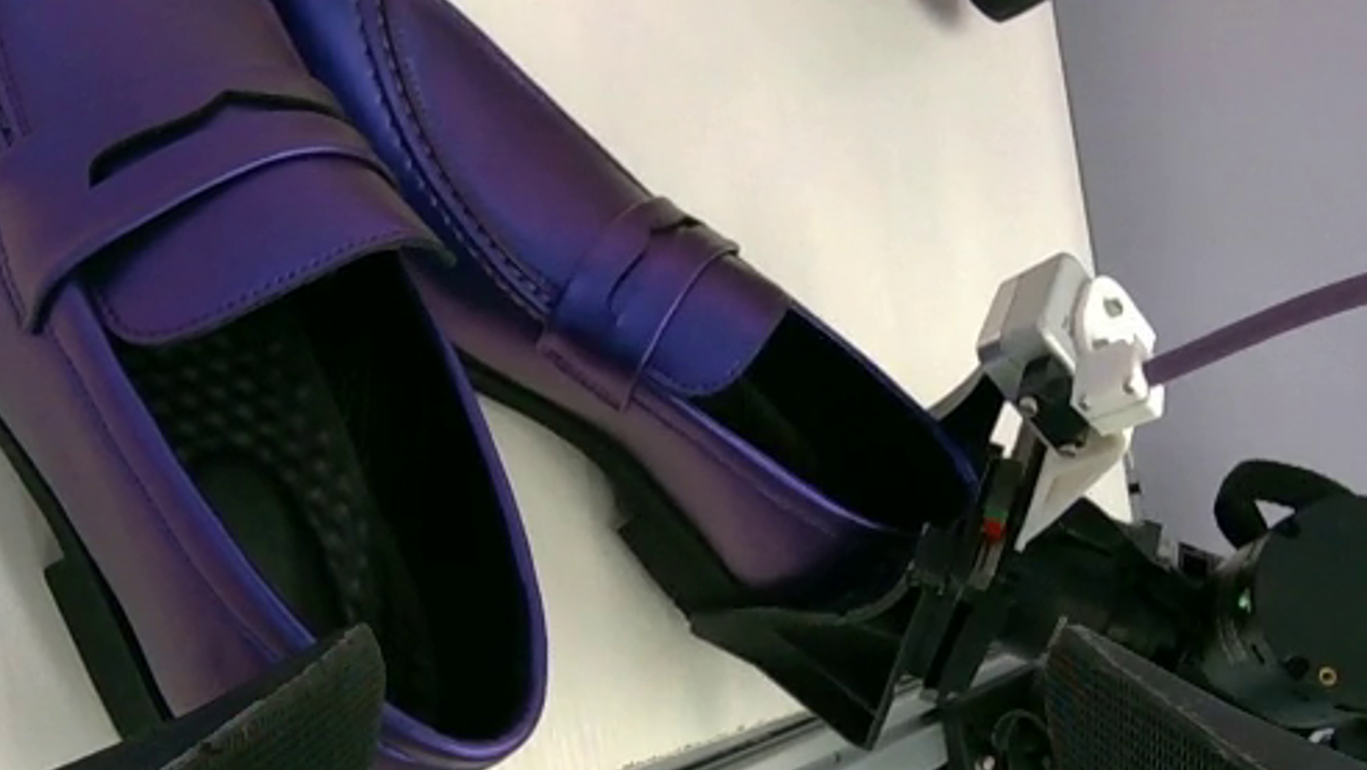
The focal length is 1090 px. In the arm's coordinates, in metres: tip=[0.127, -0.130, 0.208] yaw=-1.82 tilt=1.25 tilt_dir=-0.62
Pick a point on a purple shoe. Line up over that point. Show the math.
Purple shoe: at (131, 226)
Where the gripper would land: (145, 703)
Gap right in the picture ≈ -0.040 m
Gap up in the picture ≈ 0.092 m
Picture right, in the arm's axes = (cos(yaw), sin(yaw)) = (cos(-1.82), sin(-1.82)) = (-0.247, -0.969)
Picture up, in the arm's axes = (-sin(yaw), cos(yaw)) = (0.969, -0.247)
Move = gap right * picture right + gap up * picture up = -0.040 * (-0.247, -0.969) + 0.092 * (0.969, -0.247) = (0.099, 0.016) m
Goal = tip + move = (0.127, -0.130) + (0.099, 0.016) = (0.226, -0.114) m
Length of the move = sqrt(0.099^2 + 0.016^2) = 0.100 m
Lined up already (within 0.02 m)? 0.100 >= 0.02, so no
